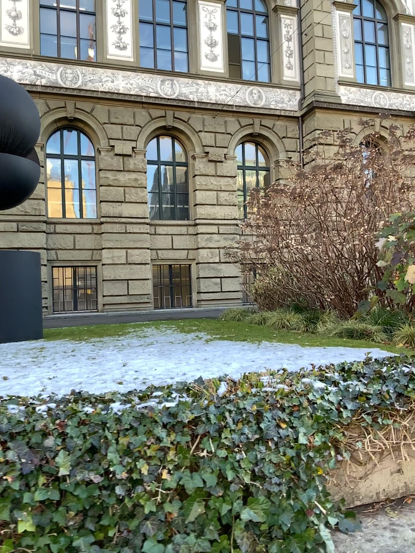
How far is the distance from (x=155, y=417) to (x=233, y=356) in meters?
2.28

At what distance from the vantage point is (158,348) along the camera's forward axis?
4.84 m

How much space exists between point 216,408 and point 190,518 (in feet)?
1.46

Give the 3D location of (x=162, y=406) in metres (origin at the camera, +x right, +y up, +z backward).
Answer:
(-0.19, -0.59, -2.00)

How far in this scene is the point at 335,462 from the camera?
2.10 meters

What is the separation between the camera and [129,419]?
1.88 m

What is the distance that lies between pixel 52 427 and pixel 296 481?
986mm

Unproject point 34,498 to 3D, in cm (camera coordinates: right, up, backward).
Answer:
(-59, -78, -157)

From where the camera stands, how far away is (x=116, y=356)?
4273mm

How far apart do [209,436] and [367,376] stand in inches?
40.4

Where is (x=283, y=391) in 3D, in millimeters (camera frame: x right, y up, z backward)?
(365, -576, -2189)

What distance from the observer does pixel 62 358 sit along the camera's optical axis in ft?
14.0

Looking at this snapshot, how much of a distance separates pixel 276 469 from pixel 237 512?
0.23m

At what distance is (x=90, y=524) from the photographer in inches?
64.4

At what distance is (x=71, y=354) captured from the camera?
180 inches

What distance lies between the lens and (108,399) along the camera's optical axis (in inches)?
79.5

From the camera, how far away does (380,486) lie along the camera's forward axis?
2.25m
